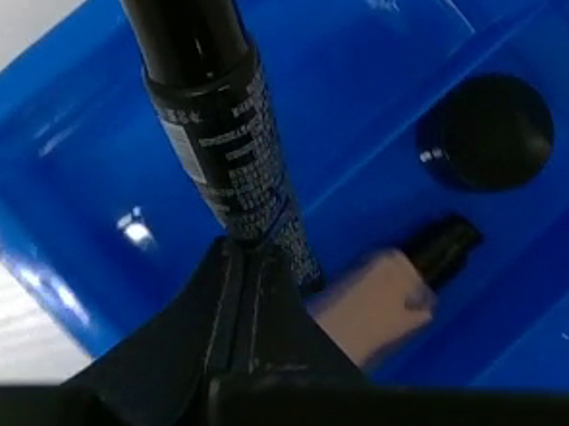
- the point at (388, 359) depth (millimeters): 304
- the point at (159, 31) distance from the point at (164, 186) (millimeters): 199
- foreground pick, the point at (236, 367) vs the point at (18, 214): point at (236, 367)
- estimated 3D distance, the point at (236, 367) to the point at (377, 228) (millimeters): 226
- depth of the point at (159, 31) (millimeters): 100
